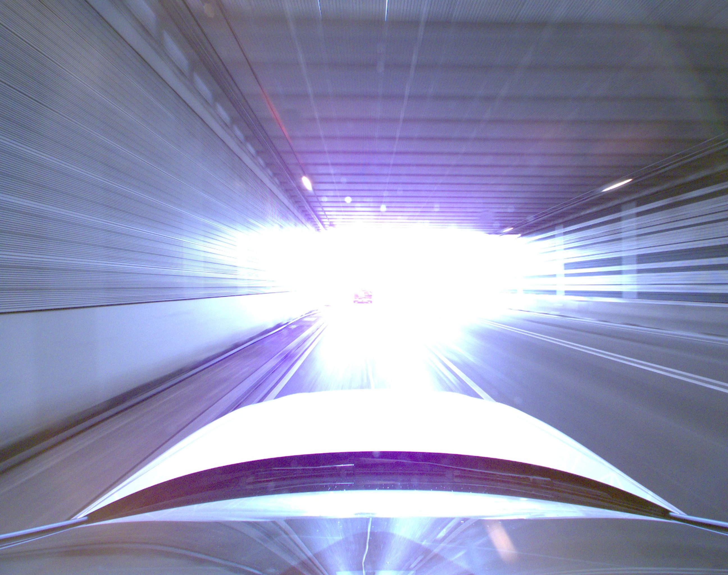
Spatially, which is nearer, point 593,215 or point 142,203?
point 142,203

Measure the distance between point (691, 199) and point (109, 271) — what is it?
15.7 meters

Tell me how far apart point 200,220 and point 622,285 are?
51.8 ft

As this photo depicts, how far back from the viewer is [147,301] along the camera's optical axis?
3955 millimetres

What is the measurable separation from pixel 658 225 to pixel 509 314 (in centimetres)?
647

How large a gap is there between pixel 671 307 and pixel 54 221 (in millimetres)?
14487

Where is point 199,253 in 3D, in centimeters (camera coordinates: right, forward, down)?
(-325, 522, -62)

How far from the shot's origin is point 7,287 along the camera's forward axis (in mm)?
2426

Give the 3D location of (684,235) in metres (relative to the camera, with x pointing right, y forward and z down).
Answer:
(11.07, 9.56, -1.74)

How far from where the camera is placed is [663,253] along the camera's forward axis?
10.3 m

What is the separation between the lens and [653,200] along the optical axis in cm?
1052

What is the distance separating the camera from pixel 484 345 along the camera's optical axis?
22.8 ft

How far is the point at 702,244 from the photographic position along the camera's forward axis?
9.06m

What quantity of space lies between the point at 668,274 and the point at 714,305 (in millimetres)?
1684

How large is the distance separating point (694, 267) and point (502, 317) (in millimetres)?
6357

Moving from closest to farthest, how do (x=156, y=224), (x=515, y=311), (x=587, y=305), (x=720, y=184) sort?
(x=156, y=224)
(x=720, y=184)
(x=587, y=305)
(x=515, y=311)

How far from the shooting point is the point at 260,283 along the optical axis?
27.4 feet

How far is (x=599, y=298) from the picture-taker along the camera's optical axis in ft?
42.7

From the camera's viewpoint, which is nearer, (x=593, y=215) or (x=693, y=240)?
(x=693, y=240)

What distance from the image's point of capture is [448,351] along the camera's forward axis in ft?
21.2

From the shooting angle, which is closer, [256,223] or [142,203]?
[142,203]

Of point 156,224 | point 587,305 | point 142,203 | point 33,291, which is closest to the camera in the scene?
point 33,291

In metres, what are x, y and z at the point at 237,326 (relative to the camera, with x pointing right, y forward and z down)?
(-3.24, 6.69, 0.98)
